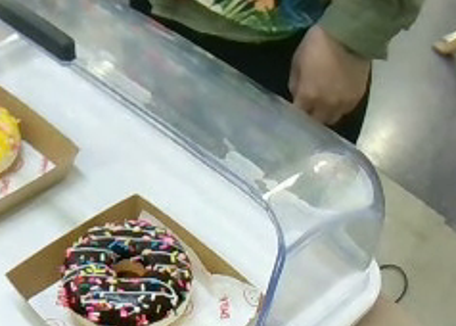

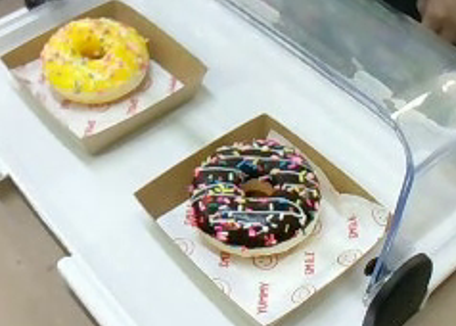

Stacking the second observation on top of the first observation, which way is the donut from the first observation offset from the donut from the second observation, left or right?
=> Left.
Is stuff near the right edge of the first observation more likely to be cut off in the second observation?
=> Yes.
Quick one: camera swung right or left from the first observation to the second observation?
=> Left.
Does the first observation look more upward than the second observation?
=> Yes.
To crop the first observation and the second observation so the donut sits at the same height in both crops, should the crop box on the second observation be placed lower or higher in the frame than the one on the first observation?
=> Higher.
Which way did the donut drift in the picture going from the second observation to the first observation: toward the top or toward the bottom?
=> Toward the bottom.
